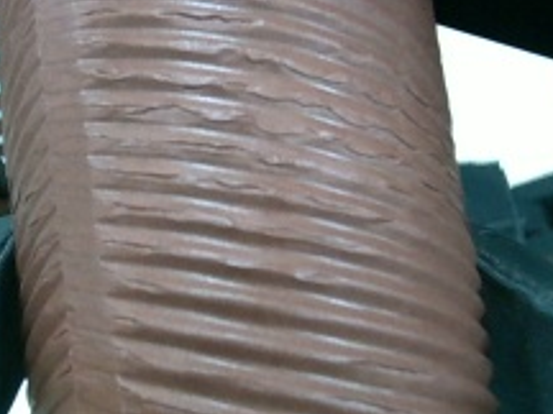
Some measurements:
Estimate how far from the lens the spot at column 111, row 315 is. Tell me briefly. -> Close to 5.9 centimeters.
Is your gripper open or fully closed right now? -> It is partly open, with an object between its dark fingers.
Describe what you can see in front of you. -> A brown ribbed surface, which looks like the side of a ripple-wall paper cup, fills most of the view, with creases across its ridges and a smooth vertical seam near the left. Dark greenish parts show at both sides, with a bright white area and a black corner at the upper right.
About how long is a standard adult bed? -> About two metres
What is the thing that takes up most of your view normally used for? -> It is normally used for holding hot drinks such as coffee or tea.
